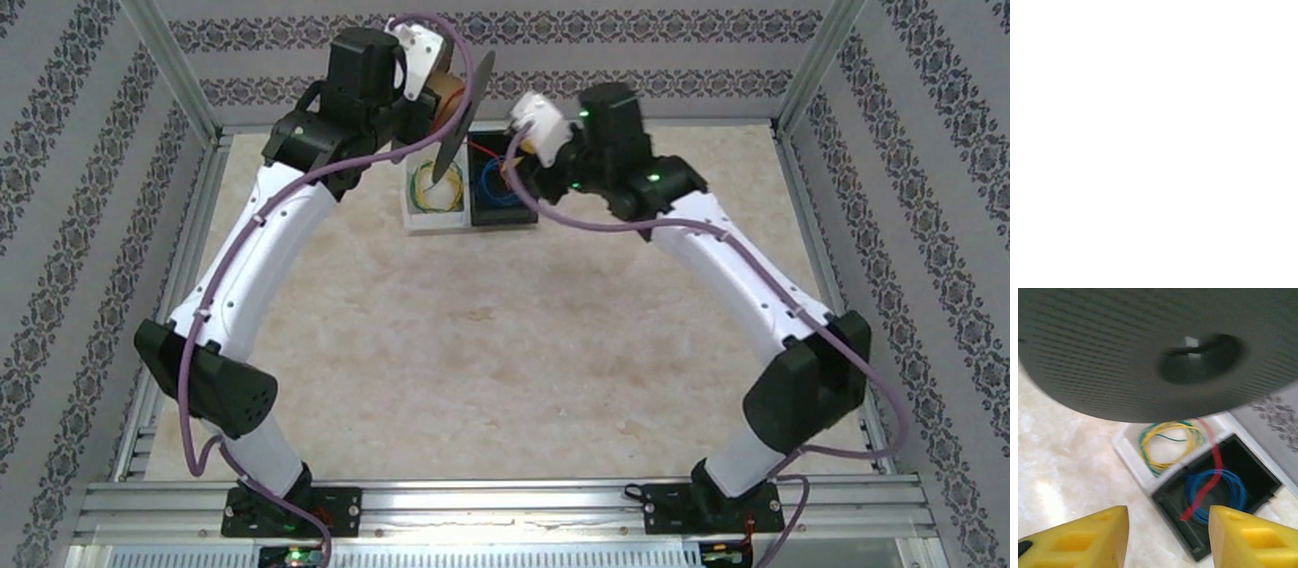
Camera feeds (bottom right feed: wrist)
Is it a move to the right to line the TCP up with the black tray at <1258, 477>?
yes
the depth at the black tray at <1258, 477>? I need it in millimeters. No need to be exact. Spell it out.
three hundred ninety-seven millimetres
